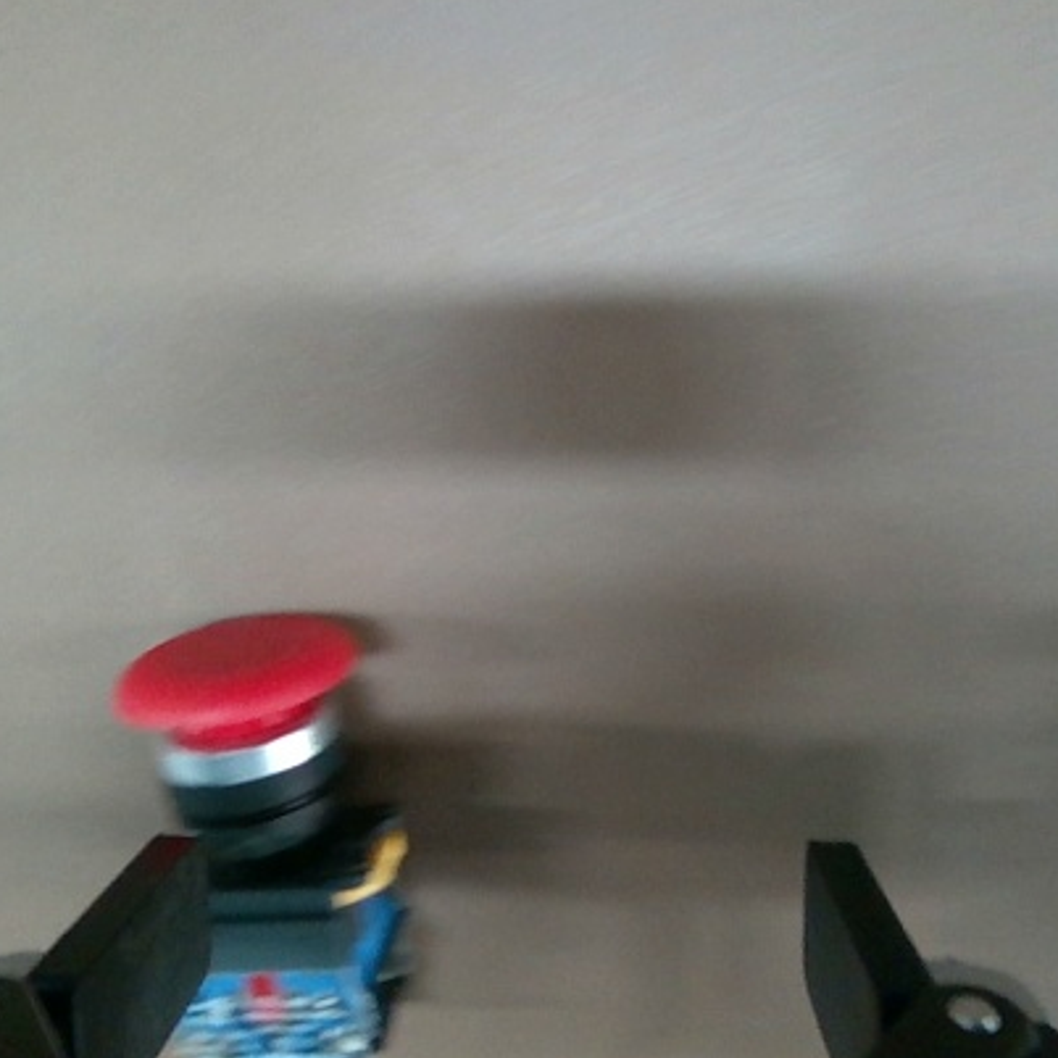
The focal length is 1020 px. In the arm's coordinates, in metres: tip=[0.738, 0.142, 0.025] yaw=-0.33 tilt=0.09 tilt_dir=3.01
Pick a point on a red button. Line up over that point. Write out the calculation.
Red button: at (240, 690)
Where the gripper would land: (538, 793)
Gap right in the image ≈ -0.045 m
Gap up in the image ≈ 0.028 m
Image right, in the arm's axes = (cos(yaw), sin(yaw)) = (cos(-0.33), sin(-0.33)) = (0.946, -0.324)
Image up, in the arm's axes = (-sin(yaw), cos(yaw)) = (0.324, 0.946)
Move = gap right × image right + gap up × image up = -0.045 × (0.946, -0.324) + 0.028 × (0.324, 0.946) = (-0.033, 0.041) m
Target = tip + move = (0.738, 0.142) + (-0.033, 0.041) = (0.705, 0.183) m
Length of the move = √((-0.033)² + 0.041²) = 0.053 m
Lined up to begin with (within 0.02 m)? 0.053 ≥ 0.02, so no
